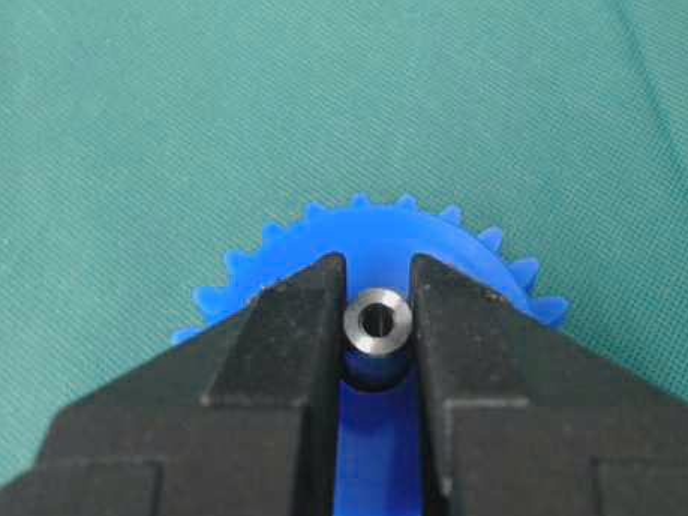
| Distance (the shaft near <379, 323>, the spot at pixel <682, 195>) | 11.3 cm |
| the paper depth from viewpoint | Paper not found |
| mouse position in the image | Not in view |
